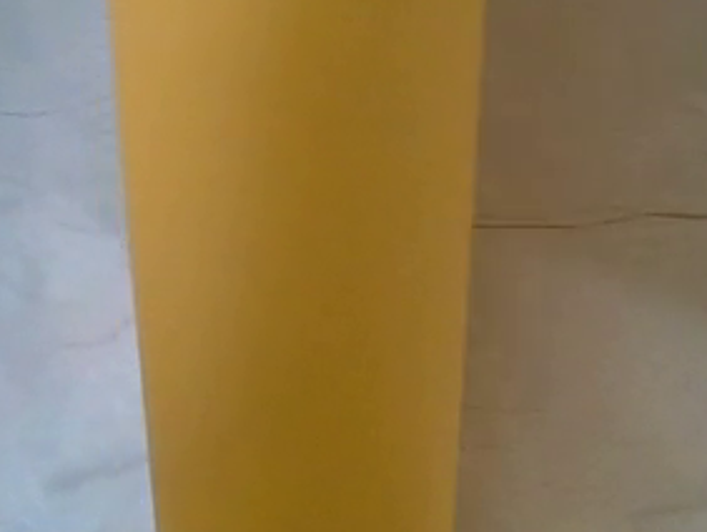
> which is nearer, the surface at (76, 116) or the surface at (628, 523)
surface at (628, 523)
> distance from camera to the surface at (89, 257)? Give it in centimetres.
19.8
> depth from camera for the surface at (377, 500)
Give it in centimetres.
5.8
